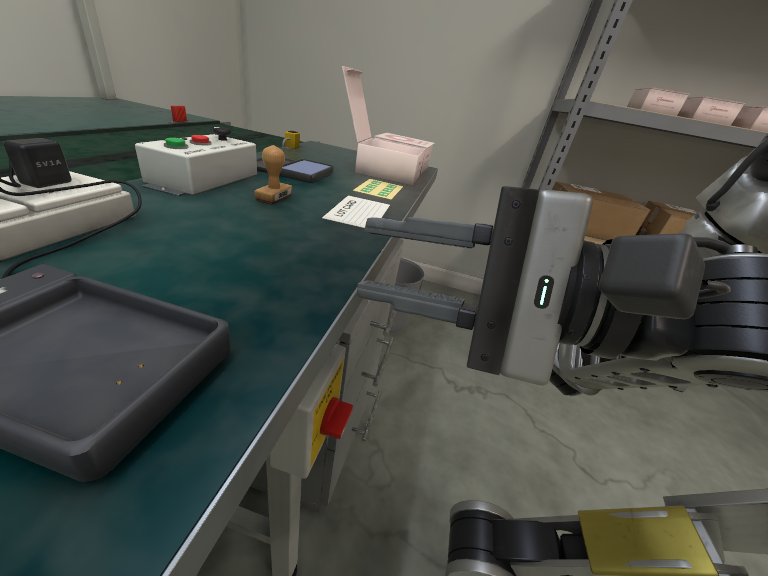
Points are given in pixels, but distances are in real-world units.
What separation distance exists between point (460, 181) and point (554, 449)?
4.004 feet

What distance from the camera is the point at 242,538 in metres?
0.760

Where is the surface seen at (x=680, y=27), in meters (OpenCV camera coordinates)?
(1.084, -0.952, 1.196)

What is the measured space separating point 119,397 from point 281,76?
185.3 centimetres

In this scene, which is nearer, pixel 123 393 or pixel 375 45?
pixel 123 393

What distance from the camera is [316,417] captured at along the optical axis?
0.326m

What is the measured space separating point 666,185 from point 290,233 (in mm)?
1741

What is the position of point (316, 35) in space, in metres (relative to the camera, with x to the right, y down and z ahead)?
(-0.309, -1.156, 1.497)

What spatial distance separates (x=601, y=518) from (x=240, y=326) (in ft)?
1.594

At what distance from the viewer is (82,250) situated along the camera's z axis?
12.12 inches

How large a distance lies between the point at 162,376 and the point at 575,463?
50.04 inches

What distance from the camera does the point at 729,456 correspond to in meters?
1.189

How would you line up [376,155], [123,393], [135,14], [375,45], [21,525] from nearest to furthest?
[21,525], [123,393], [376,155], [135,14], [375,45]

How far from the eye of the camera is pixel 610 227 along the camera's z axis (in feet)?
4.237

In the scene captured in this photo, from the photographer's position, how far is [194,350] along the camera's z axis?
0.194 meters

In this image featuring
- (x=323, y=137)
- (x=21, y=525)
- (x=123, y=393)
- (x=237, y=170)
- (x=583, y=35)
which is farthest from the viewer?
(x=323, y=137)

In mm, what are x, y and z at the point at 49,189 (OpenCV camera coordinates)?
(-316, -93, 309)

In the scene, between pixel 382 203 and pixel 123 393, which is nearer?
pixel 123 393

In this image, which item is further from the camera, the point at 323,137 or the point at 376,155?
the point at 323,137

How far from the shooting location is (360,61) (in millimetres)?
1502

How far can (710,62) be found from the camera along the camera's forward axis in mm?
1219

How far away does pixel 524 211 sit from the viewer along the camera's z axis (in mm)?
183

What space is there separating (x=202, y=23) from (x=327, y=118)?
1.979 ft
